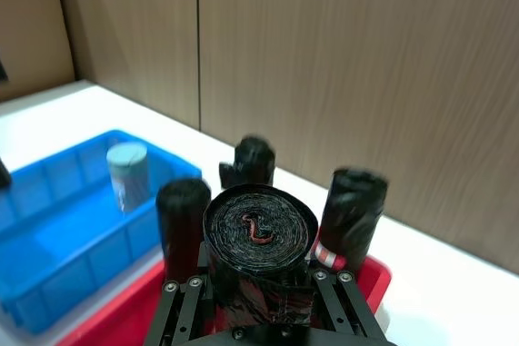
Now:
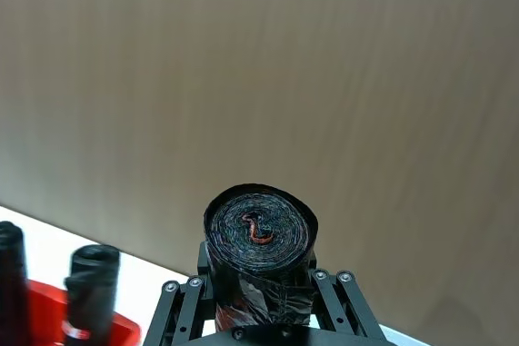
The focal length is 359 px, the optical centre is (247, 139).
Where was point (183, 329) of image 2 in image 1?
on the gripper
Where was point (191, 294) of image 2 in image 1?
on the gripper
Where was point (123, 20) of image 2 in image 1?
out of view
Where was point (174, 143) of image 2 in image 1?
[415, 67]
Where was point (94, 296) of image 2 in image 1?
[360, 223]
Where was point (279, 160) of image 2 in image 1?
out of view
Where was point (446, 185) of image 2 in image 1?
out of view
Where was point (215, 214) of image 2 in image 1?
on the gripper
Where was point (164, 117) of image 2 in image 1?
[406, 35]
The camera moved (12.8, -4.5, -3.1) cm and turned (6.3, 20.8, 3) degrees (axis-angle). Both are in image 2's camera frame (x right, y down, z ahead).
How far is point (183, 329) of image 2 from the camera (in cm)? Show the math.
Same point in image 1: it moves with the camera, so can't triangulate
Estimated depth ≈ 12.7 cm
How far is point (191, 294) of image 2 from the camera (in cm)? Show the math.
Same point in image 1: it moves with the camera, so can't triangulate
Estimated depth ≈ 14.0 cm
